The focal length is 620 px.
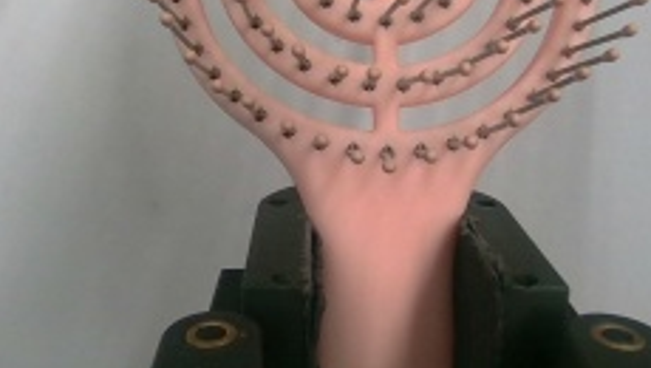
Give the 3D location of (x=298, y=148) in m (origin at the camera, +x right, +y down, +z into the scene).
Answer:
(-0.004, -0.005, 0.080)

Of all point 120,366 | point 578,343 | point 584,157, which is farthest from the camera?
point 584,157

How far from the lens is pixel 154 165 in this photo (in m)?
0.173

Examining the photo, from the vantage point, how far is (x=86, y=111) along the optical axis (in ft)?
0.585

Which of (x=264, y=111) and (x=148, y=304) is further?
(x=148, y=304)

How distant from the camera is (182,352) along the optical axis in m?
0.067

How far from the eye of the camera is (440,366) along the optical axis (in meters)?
0.088

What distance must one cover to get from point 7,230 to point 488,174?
0.440 ft

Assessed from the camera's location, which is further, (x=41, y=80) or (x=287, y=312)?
(x=41, y=80)

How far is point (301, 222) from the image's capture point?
0.089 m

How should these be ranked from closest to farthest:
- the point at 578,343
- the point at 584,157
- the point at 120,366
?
the point at 578,343, the point at 120,366, the point at 584,157

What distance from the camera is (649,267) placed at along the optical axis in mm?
168

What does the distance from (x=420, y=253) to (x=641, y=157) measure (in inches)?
4.87

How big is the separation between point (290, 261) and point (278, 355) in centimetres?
1.2

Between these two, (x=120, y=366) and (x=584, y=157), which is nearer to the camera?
(x=120, y=366)

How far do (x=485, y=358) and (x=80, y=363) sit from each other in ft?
0.380

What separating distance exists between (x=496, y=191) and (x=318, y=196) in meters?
0.105

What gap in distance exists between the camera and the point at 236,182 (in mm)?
173

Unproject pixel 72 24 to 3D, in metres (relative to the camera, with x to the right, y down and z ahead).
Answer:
(-0.077, -0.049, 0.188)

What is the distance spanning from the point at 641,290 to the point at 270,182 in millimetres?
106

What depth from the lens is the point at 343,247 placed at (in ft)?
0.274

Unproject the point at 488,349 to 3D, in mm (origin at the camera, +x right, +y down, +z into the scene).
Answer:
(20, 21, 76)

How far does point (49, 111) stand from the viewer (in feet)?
0.583
